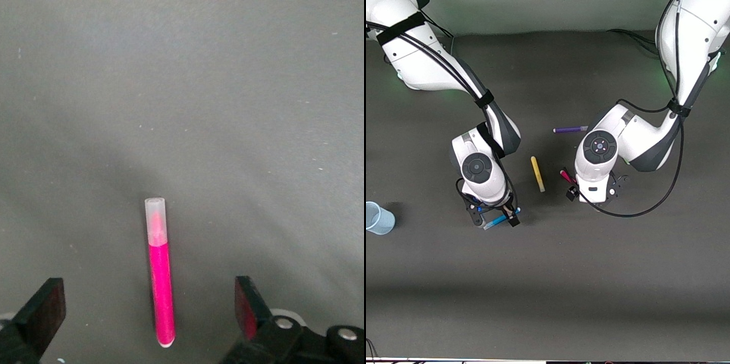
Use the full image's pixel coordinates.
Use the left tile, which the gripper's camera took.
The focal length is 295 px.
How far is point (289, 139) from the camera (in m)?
0.21
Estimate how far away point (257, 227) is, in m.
0.23
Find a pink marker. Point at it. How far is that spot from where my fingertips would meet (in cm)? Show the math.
Where the fingertips would meet: pixel (150, 296), depth ≈ 16.4 cm
Pink marker: pixel (159, 282), depth ≈ 23.4 cm
Ahead = object depth - fingertip depth = 23.4 - 16.4 = 7.0 cm
Right of the fingertips ≈ 0.3 cm
Down from the fingertips ≈ 1.5 cm
Total distance = √(ahead² + right² + down²) = √(7.0² + 0.3² + 1.5²) = 7.2 cm
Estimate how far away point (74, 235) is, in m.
0.24
